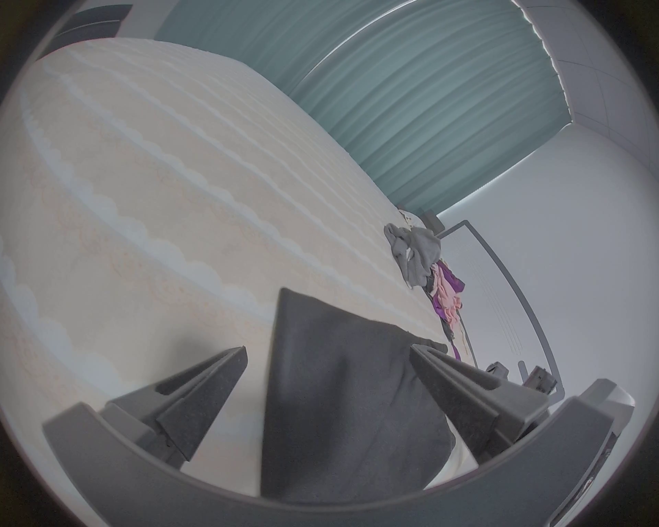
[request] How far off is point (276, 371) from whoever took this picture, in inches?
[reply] About 3.8 inches from the camera.
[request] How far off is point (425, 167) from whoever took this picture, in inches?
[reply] About 52.5 inches from the camera.
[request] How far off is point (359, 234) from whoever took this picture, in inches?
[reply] About 13.7 inches from the camera.
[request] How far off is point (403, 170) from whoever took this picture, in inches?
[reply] About 54.6 inches from the camera.
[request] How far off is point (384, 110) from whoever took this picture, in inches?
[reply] About 41.3 inches from the camera.
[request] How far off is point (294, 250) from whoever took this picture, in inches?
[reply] About 7.2 inches from the camera.
